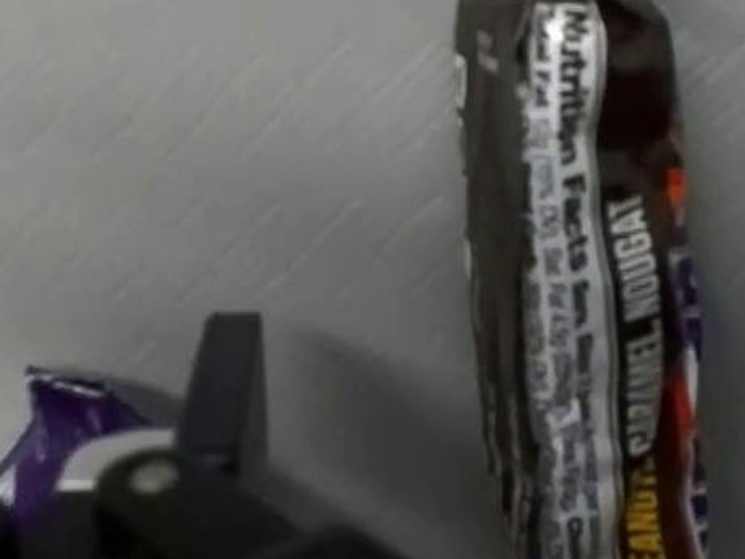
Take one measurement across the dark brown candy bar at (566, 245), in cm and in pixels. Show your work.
True size ≈ 2.8 cm
Endpoints: (470, 254), (686, 235)
Size in the image = √((686 − 470)² + (254 − 235)²) = 217 px
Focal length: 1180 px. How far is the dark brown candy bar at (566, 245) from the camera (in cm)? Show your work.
Distance from the camera = focal length × true size / size in the image = 1180 × 2.8 / 217 = 15.2 cm
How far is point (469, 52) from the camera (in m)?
0.157
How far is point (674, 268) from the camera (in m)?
0.155
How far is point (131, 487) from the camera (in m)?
0.112
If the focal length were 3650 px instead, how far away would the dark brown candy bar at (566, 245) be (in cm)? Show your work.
Distance from the camera = focal length × true size / size in the image = 3650 × 2.8 / 217 = 47.1 cm
